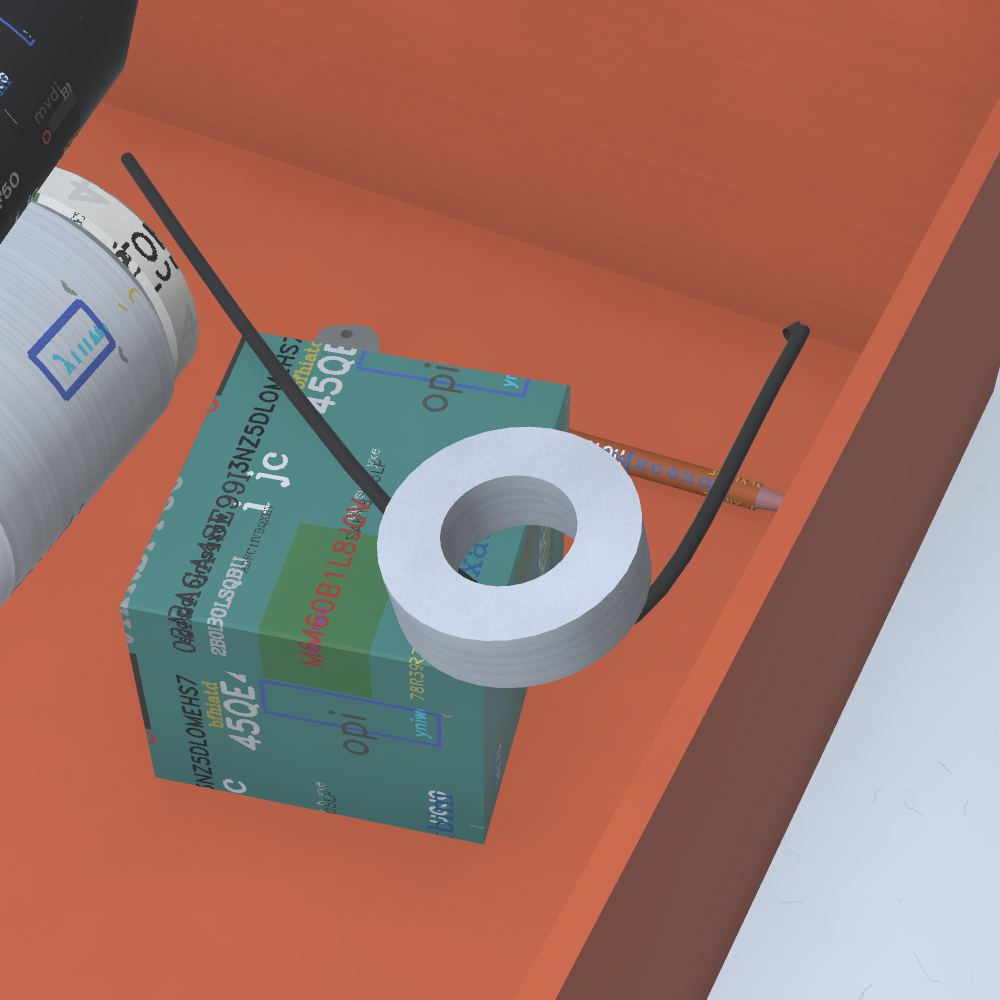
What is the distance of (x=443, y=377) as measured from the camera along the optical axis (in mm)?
577

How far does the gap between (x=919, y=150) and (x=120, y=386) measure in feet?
0.809

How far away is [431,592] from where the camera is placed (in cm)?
47.6

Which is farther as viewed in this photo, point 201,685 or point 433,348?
point 433,348

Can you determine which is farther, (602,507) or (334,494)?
(334,494)

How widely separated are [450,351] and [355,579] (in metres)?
0.178

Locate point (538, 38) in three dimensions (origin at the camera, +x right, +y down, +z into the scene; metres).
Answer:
(0.012, -0.145, 0.663)

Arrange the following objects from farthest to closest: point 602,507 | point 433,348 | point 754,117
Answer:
1. point 433,348
2. point 754,117
3. point 602,507

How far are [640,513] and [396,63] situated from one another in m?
0.271

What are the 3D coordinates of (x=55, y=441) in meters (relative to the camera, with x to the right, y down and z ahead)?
(-0.113, -0.015, 0.537)

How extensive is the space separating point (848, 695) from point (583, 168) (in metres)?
0.201

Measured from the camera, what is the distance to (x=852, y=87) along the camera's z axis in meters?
0.621

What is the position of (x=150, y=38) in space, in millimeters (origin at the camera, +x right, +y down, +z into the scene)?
(-123, -163, 743)

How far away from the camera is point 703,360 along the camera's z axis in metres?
0.691

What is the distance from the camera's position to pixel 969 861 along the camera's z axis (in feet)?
1.867

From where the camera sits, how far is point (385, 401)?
1.873 feet

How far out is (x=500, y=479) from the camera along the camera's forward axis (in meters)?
0.495

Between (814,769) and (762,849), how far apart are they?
5.2 cm

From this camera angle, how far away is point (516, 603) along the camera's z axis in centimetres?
47.0

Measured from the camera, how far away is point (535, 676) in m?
0.476

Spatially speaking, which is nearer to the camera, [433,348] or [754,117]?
[754,117]

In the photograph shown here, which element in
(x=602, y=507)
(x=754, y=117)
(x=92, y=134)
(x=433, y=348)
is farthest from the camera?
(x=92, y=134)

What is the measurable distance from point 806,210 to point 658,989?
29.0 centimetres
